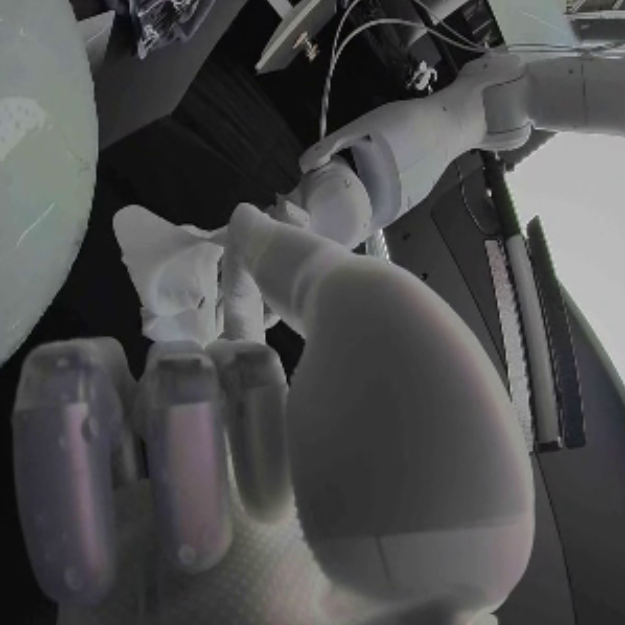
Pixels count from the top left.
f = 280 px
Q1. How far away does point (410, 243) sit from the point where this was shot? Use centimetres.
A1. Point (410, 243) has a depth from the camera of 234.2 cm.

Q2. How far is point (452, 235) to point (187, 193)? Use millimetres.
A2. A straight line from point (452, 235) to point (187, 193) would be 1866 mm long.

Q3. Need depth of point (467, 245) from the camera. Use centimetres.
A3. The depth of point (467, 245) is 183.8 cm.

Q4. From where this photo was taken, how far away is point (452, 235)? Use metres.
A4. In this image, the depth of point (452, 235) is roughly 1.999 m.

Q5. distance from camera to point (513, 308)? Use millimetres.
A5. Point (513, 308) lies at roughly 489 mm from the camera.

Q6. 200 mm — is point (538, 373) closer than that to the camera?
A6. nope

